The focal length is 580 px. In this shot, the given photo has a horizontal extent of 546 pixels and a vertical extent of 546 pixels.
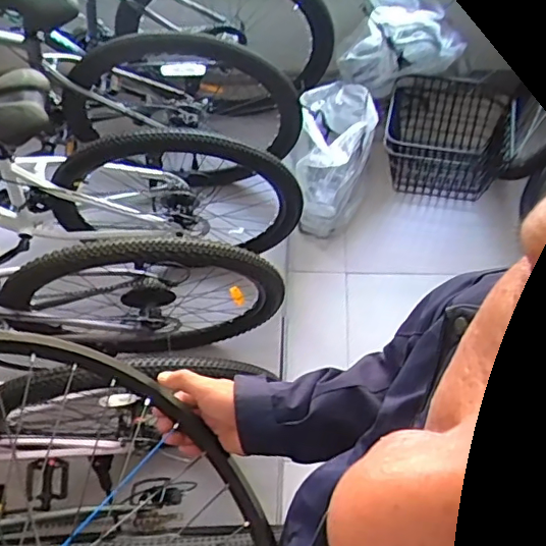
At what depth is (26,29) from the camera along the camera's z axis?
1.302 metres

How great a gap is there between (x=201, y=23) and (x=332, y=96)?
42.9cm

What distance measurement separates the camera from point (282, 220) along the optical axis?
4.898 ft

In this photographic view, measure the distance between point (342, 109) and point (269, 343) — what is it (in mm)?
660

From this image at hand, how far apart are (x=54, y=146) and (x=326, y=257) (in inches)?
33.04

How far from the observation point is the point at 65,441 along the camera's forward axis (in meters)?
1.165

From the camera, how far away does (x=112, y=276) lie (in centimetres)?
129.2

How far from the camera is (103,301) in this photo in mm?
1308

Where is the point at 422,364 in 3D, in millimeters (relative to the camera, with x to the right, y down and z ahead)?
(95, 58, 368)

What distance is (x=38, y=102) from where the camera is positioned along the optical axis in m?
1.106

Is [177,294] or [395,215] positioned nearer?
[177,294]

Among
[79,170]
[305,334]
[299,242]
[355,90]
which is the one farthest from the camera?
[305,334]

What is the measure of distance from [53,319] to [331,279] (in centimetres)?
80.4

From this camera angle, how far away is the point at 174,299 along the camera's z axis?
4.452 feet

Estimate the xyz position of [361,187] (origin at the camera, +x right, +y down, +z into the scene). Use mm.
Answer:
(258, -249, 1699)

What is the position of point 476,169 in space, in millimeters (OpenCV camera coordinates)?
(584, -297, 1669)

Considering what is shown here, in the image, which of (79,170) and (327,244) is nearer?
(79,170)

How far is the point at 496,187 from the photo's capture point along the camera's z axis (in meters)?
1.616

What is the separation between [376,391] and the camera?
0.589 meters

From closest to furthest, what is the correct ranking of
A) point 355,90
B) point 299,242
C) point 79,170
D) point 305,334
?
1. point 79,170
2. point 355,90
3. point 299,242
4. point 305,334

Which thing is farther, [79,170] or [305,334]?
[305,334]

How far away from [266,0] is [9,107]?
0.749 meters

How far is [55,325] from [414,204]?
1.054 metres
